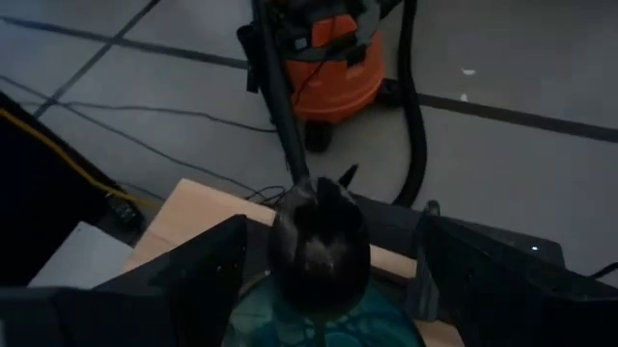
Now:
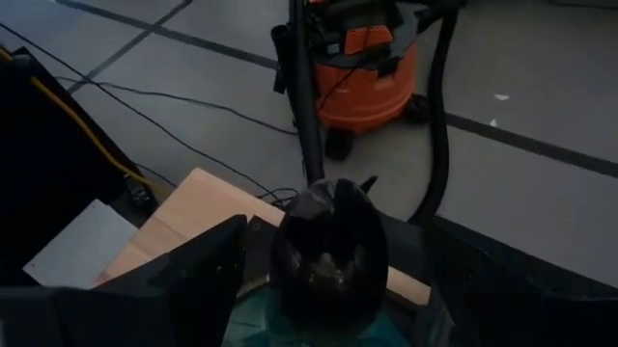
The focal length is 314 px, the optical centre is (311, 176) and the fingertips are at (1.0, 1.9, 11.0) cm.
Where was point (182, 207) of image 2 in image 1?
[176, 219]
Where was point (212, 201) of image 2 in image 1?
[204, 210]
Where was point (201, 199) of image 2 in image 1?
[193, 208]
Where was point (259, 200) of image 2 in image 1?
[247, 202]
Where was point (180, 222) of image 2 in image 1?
[175, 234]
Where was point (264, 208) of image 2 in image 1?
[253, 209]
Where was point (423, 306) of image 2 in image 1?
[412, 278]
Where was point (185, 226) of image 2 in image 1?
[180, 236]
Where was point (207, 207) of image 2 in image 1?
[199, 216]
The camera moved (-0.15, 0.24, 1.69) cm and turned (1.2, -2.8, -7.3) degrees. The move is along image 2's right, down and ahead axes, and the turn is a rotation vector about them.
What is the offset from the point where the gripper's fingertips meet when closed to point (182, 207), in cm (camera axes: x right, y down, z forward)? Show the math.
Match in image 1: (176, 219)
Lens distortion: small
Corrected for the turn = (176, 219) rotated by (-1.2, 2.8, 7.3) degrees = (189, 209)
Shift in x = 189 − 182 = 7 px, too small to triangulate
Estimated depth ≈ 32.9 cm
Right of the camera = (x − centre x) × depth ÷ focal length = (182 − 311) × 32.9 ÷ 314 = -13.5 cm
Down from the camera = (y − centre y) × depth ÷ focal length = (207 − 176) × 32.9 ÷ 314 = 3.2 cm
From the fingertips = (right, down, depth) − fingertips = (-13.5, 3.2, 32.9) − (1.0, 1.9, 11.0) = (-14.5, 1.3, 21.9) cm
If I closed now, would that point be between the fingertips? no
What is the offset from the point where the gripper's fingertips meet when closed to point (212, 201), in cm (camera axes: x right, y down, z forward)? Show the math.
Match in image 1: (204, 210)
Lens distortion: small
Corrected for the turn = (204, 210) rotated by (-1.2, 2.8, 7.3) degrees = (217, 203)
Shift in x = 217 − 212 = 5 px, too small to triangulate
Estimated depth ≈ 33.0 cm
Right of the camera = (x − centre x) × depth ÷ focal length = (212 − 311) × 33.0 ÷ 314 = -10.4 cm
Down from the camera = (y − centre y) × depth ÷ focal length = (201 − 176) × 33.0 ÷ 314 = 2.6 cm
From the fingertips = (right, down, depth) − fingertips = (-10.4, 2.6, 33.0) − (1.0, 1.9, 11.0) = (-11.4, 0.7, 22.0) cm
If I closed now, would that point be between the fingertips? no
